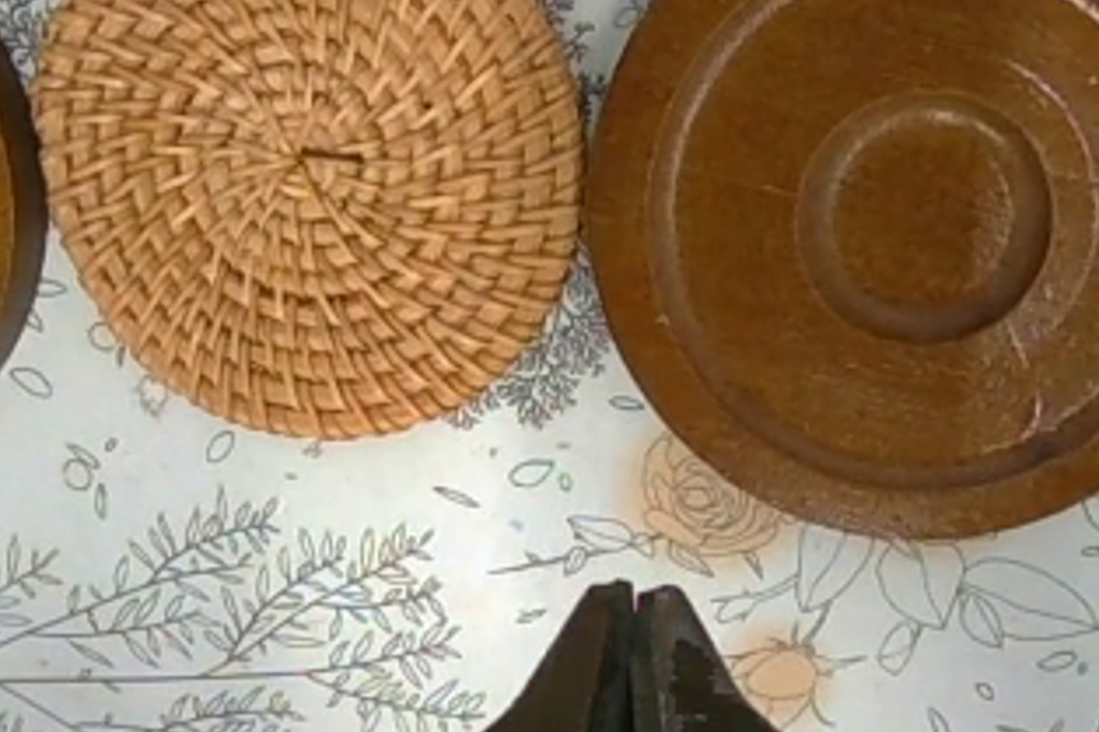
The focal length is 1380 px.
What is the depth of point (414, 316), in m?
0.239
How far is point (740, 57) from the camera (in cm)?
21.7
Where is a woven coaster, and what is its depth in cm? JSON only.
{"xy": [306, 96], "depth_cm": 23.2}
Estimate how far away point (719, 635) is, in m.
0.255
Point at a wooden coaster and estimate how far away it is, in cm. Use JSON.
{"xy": [936, 152], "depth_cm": 22.0}
